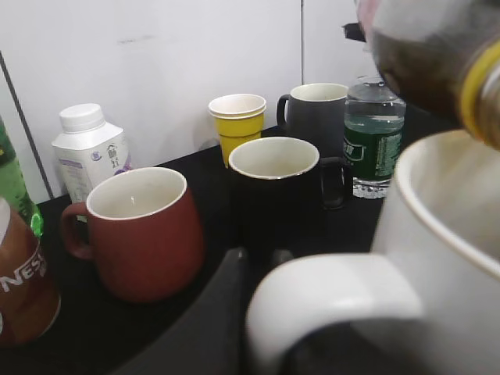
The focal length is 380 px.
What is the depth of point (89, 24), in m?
0.42
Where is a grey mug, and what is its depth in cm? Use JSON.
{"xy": [312, 108], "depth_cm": 47.1}
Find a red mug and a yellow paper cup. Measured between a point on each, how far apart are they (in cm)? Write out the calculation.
Red mug: pixel (144, 230), depth ≈ 27.2 cm
Yellow paper cup: pixel (237, 122), depth ≈ 46.1 cm
Offset across the image ≈ 11.9 cm
Depth offset = 46.1 - 27.2 = 18.9 cm
Straight-line distance = sqrt(offset across the image^2 + depth offset^2) = sqrt(11.9^2 + 18.9^2) = 22.3 cm
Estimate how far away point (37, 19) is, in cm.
39.2
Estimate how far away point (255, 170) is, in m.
0.36
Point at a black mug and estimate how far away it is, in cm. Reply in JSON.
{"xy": [278, 180], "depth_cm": 30.5}
